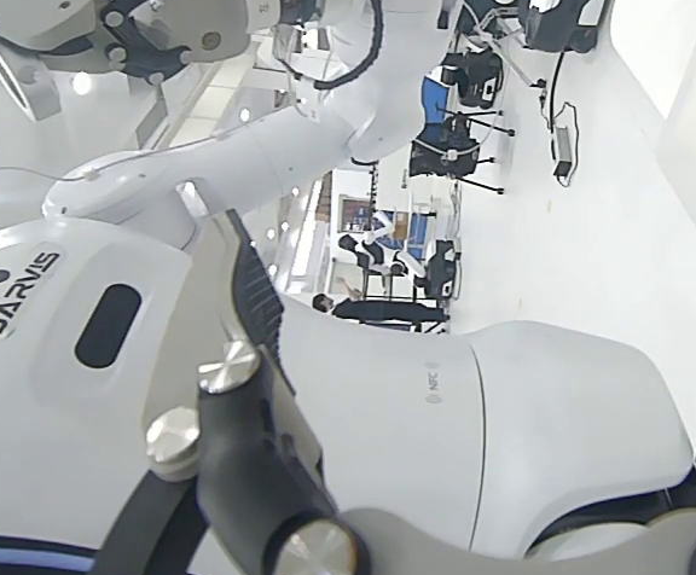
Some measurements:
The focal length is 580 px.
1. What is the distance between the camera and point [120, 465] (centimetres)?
about 38.7 centimetres
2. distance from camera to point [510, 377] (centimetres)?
about 49.7 centimetres
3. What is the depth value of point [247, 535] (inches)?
about 3.1 inches
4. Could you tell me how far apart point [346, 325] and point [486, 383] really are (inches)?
about 5.4 inches
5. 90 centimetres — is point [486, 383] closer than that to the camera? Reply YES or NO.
YES
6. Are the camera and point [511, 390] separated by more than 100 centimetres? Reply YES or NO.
NO
